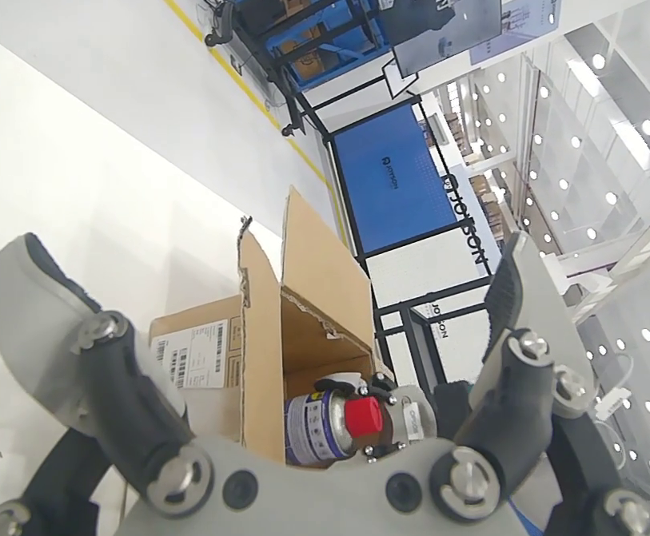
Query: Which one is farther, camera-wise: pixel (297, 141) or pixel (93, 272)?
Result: Pixel (297, 141) is farther.
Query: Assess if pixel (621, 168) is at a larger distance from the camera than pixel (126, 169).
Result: Yes
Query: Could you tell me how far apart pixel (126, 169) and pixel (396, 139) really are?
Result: About 3.67 m.
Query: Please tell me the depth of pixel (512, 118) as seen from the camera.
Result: 5.52 m, roughly.
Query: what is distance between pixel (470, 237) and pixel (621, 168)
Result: About 3.44 m, straight-line.
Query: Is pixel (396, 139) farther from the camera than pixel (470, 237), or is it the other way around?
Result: Pixel (396, 139) lies farther out.
